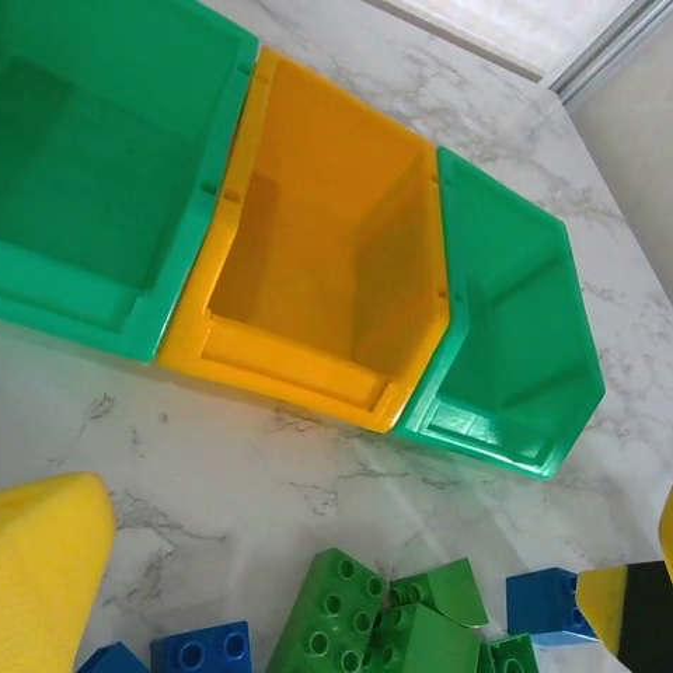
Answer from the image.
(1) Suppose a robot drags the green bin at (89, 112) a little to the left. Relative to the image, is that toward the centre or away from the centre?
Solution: Away from the centre.
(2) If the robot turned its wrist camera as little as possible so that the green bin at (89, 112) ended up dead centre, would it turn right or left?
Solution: Left.
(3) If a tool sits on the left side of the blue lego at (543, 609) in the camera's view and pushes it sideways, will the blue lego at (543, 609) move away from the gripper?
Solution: Yes.
